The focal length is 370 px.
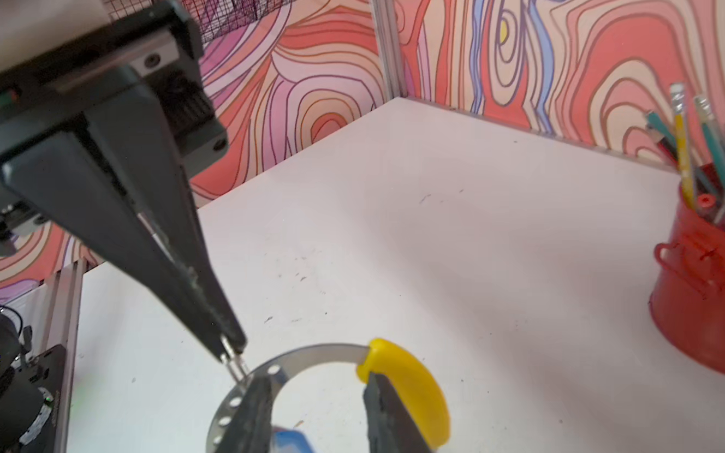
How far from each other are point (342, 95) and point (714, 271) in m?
0.655

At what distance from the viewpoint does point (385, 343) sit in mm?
143

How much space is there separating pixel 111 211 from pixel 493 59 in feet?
2.171

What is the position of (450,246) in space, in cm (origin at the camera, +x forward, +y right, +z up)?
(45.9, 10.0, -2.0)

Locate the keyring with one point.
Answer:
(308, 352)

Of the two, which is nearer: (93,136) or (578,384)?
(93,136)

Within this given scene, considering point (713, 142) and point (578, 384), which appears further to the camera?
point (578, 384)

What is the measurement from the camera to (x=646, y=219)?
1.420ft

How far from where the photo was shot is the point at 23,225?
124 mm

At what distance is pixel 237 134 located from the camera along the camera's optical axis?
2.275 ft

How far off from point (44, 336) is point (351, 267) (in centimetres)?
45.3

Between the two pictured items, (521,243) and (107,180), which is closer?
(107,180)

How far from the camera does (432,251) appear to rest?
459mm

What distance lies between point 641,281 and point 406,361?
13.13 inches

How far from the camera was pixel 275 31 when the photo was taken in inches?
25.79

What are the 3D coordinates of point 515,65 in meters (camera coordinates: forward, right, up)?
(0.605, 0.240, 0.245)

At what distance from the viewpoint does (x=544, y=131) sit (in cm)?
62.1

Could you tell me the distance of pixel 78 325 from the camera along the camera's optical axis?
0.489m
